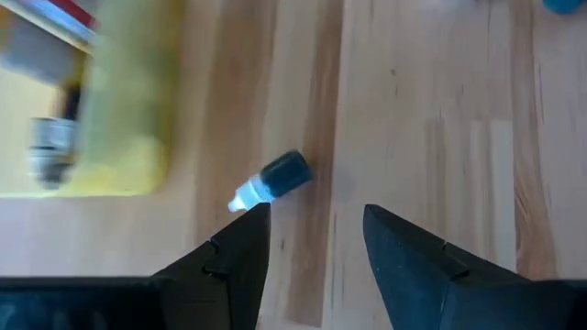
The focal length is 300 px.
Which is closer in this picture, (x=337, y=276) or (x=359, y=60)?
(x=337, y=276)

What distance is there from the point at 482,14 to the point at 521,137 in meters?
0.074

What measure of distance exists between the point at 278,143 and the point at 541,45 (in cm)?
15.2

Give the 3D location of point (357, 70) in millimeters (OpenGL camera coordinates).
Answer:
(38, 60, -181)

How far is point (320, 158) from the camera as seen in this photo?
0.177 metres

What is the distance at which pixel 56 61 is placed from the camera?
7.93 inches

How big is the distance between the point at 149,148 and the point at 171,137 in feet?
0.080

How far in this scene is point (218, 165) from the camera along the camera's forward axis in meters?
0.196

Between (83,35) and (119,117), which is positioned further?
(83,35)

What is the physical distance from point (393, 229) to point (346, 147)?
0.313 ft

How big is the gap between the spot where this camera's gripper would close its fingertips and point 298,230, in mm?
66

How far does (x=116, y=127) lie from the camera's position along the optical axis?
158 millimetres

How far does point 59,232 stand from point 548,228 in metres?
0.313

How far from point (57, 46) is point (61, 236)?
0.457ft

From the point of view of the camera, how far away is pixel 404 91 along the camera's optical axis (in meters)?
0.171

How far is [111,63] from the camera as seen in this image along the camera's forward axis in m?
0.155

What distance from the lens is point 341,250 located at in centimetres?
16.3

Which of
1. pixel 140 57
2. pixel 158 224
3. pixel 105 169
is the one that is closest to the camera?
pixel 105 169

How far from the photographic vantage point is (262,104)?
0.196 meters

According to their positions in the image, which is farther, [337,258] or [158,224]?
[158,224]

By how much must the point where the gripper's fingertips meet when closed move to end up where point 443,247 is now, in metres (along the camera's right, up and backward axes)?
(0.026, 0.000, 0.037)

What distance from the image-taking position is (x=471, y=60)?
163 mm

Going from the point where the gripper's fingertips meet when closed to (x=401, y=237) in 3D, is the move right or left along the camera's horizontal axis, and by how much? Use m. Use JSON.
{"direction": "right", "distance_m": 0.018}

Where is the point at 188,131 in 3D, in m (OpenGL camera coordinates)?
(-0.075, 0.026, -0.209)

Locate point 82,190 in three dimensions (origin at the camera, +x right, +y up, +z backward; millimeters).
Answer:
(-115, -12, -159)

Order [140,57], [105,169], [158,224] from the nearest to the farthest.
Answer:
[105,169] → [140,57] → [158,224]

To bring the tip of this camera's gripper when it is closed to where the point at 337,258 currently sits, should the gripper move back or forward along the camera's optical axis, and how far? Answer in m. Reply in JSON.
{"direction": "forward", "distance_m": 0.054}
